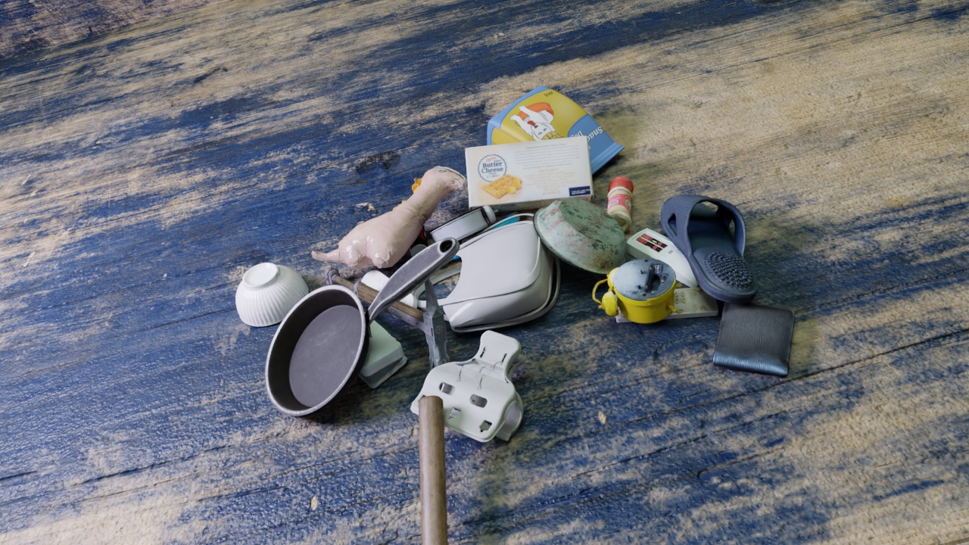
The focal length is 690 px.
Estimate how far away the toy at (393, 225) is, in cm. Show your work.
Edge pixels: (326, 261), (457, 170)
Real span across the view ~ 26.7 cm
Apparent span = sqrt((457 - 326)**2 + (261 - 170)**2) = 160 px
Distance from the camera = focal length * real span / apparent span = 690 * 26.7 / 160 = 115.1 cm
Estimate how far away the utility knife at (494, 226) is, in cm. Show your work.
Edge pixels: (452, 258), (519, 214)
Real span across the view ~ 13.3 cm
Apparent span = sqrt((519 - 452)**2 + (258 - 214)**2) = 80 px
Distance from the camera = focal length * real span / apparent span = 690 * 13.3 / 80 = 114.7 cm
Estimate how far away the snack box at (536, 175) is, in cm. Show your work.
Edge pixels: (467, 183), (591, 171)
Real span across the view ~ 21.2 cm
Apparent span = sqrt((591 - 467)**2 + (183 - 171)**2) = 125 px
Distance from the camera = focal length * real span / apparent span = 690 * 21.2 / 125 = 117.0 cm
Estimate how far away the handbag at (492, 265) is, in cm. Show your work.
Edge pixels: (438, 299), (556, 299)
Real span across the view ~ 17.8 cm
Apparent span = 556 - 438 = 118 px
Distance from the camera = focal length * real span / apparent span = 690 * 17.8 / 118 = 104.1 cm
